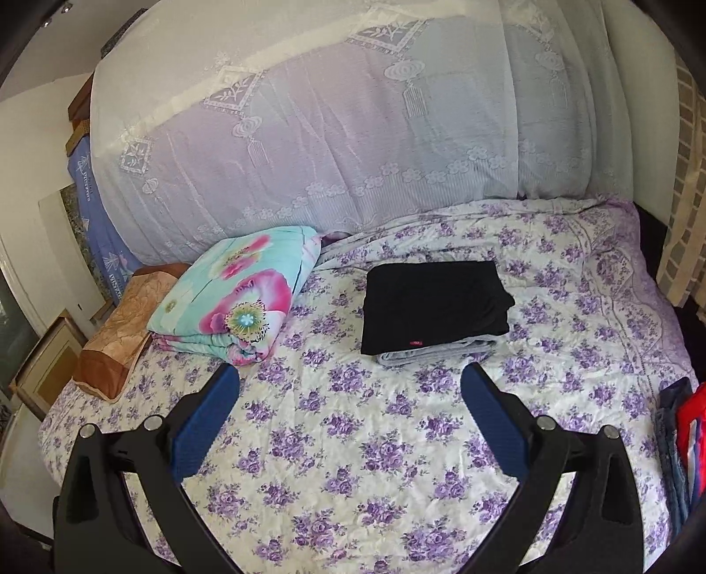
| camera range to pixel 396,436 | 38.4 centimeters. |
| pixel 180,321 depth from viewpoint | 60.1 centimeters. |
| direct distance pixel 245,199–pixel 507,357 | 79.2 centimeters. |
| pixel 507,357 z distance from camera | 43.9 centimeters. |
| closest to lens, pixel 293,473 or pixel 441,202 | Pixel 293,473. |
